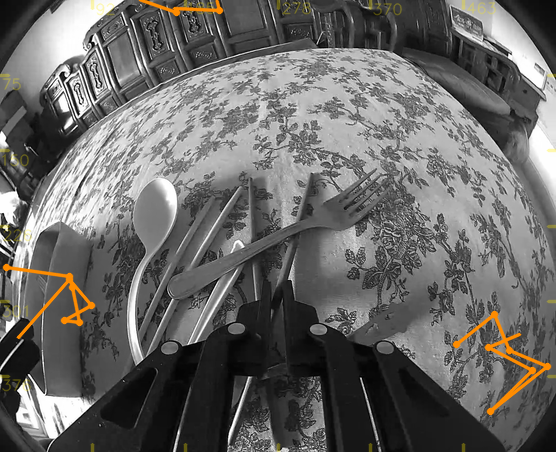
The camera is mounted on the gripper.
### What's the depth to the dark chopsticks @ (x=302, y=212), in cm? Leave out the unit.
15.7

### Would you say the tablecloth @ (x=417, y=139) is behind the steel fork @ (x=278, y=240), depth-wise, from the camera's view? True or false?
True

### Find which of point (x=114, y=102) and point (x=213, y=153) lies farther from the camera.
point (x=114, y=102)

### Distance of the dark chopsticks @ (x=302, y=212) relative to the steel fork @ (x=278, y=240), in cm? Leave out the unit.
2.8

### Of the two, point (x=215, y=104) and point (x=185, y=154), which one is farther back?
point (x=215, y=104)

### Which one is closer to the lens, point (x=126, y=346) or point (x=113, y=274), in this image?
point (x=126, y=346)

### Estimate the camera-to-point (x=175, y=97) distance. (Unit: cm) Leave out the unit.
33.4

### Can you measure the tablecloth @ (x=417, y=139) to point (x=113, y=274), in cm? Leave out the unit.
34.2

